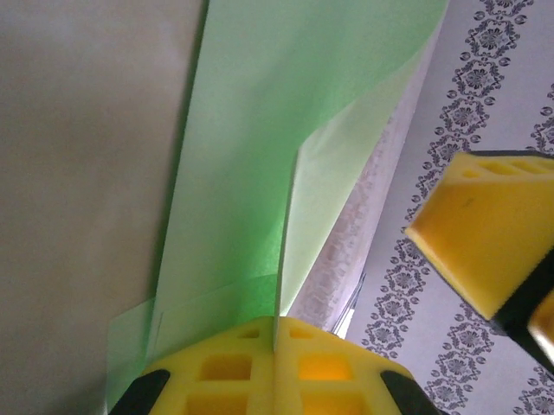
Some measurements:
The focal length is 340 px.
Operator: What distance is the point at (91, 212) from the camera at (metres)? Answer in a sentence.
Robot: The z-distance from the camera to the point at (91, 212) is 0.048 m.
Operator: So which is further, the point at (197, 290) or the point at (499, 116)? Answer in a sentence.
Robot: Ranking the point at (197, 290) and the point at (499, 116) by depth, the farther comes out as the point at (499, 116).
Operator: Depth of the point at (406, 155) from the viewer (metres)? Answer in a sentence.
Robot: The point at (406, 155) has a depth from the camera of 0.579 m.
